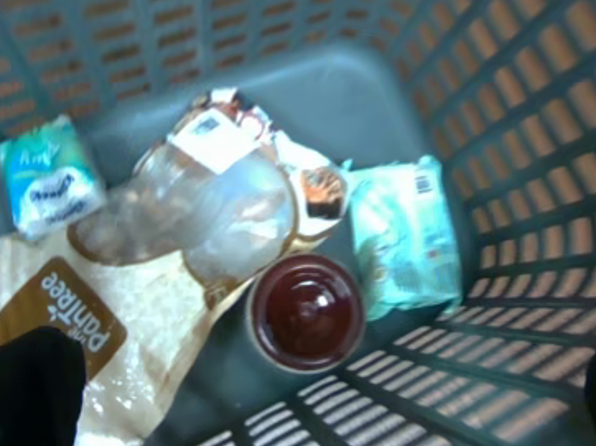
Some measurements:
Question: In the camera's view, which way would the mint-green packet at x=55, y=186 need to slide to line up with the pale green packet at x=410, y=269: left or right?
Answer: Right.

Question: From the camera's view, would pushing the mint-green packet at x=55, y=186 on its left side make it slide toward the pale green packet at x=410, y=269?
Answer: Yes.

